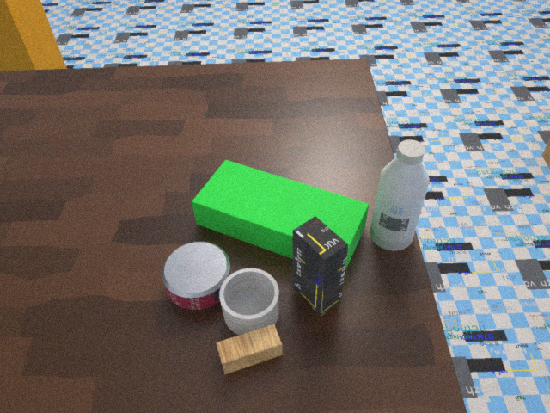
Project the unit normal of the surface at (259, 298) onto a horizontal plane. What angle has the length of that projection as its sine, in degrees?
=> approximately 0°
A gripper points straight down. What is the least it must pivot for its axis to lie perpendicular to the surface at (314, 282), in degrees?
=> approximately 90°
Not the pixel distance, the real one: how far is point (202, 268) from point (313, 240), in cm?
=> approximately 15.6 centimeters
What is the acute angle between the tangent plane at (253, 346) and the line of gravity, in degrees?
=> approximately 90°
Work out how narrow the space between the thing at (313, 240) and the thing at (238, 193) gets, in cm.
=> approximately 1.1 centimeters
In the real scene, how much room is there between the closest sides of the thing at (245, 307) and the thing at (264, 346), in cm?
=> approximately 0.4 centimeters
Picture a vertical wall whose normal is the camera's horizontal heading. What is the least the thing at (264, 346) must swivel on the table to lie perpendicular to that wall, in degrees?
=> approximately 73°
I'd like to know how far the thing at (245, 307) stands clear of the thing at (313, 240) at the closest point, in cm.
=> approximately 2.7 centimeters
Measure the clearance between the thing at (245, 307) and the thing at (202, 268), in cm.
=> approximately 0.5 centimeters
